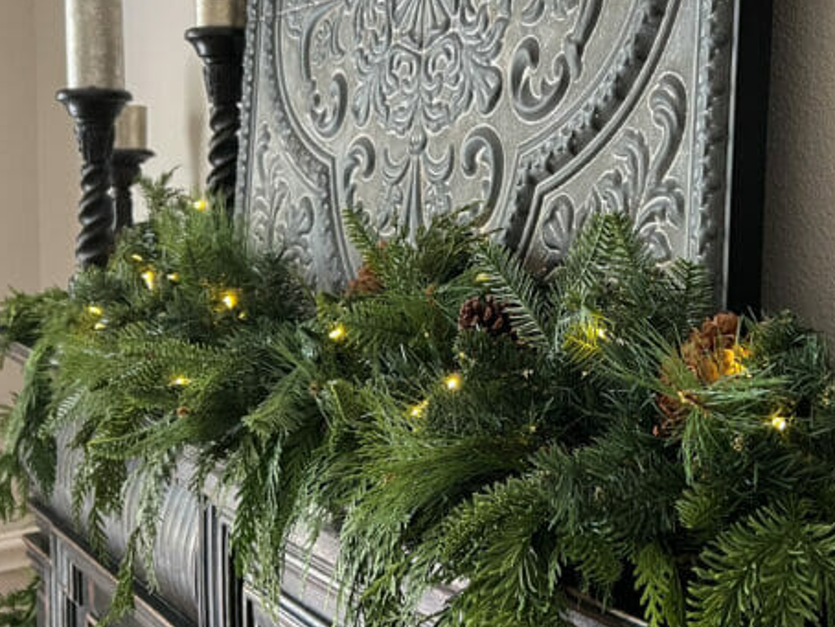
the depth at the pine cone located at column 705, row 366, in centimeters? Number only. 82.3
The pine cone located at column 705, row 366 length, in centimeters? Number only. 7.3
